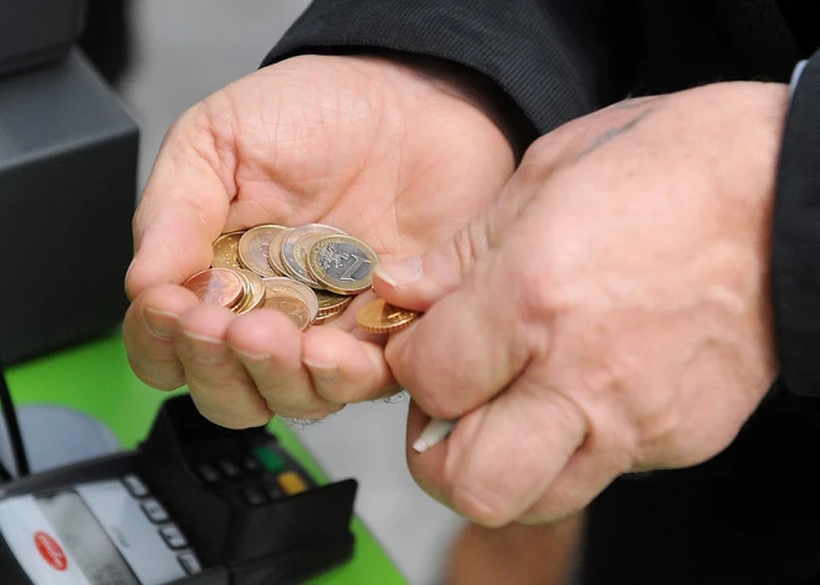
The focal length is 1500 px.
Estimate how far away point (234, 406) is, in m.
0.465
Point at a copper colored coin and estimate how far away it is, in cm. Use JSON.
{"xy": [384, 317], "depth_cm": 47.4}
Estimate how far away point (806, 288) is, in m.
0.430
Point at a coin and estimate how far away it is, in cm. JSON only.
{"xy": [342, 263], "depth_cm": 52.6}
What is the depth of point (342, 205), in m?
0.550
